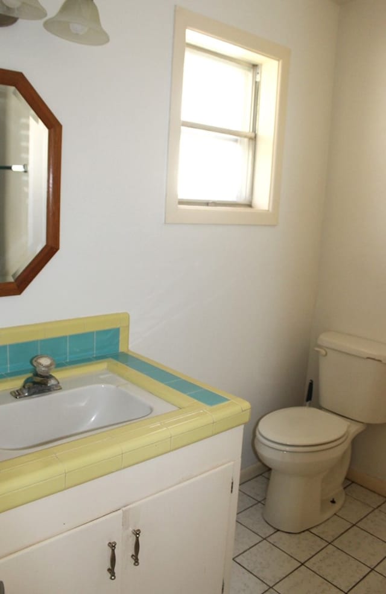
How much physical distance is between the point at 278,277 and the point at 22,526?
5.96ft

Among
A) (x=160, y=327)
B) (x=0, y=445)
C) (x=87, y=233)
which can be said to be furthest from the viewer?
(x=160, y=327)

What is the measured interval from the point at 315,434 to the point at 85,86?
1673mm

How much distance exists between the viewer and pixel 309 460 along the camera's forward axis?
2.18 metres

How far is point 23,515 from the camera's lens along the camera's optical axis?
42.9 inches

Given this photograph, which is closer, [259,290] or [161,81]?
[161,81]

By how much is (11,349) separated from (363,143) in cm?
197

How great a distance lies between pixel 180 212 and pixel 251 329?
770mm

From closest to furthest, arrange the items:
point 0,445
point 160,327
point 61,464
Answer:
point 61,464
point 0,445
point 160,327

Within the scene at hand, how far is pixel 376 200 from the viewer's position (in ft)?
8.34

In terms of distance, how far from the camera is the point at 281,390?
279 cm

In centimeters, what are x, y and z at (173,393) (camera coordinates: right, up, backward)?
(-6, -29, -154)

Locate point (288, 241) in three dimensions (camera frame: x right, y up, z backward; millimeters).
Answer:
(492, 287, -2615)

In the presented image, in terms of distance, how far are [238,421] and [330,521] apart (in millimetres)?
1240

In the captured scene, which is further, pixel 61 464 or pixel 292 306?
pixel 292 306

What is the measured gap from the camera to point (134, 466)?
4.19 ft

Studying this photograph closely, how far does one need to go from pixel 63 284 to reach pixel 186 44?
1155 mm

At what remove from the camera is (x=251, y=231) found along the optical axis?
94.7 inches

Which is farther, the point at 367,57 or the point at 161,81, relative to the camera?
the point at 367,57

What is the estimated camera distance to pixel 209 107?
2.28 meters

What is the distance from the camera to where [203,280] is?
7.36ft

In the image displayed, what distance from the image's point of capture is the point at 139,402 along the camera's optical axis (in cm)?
153

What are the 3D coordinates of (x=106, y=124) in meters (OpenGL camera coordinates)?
(-0.30, 0.60, -1.77)
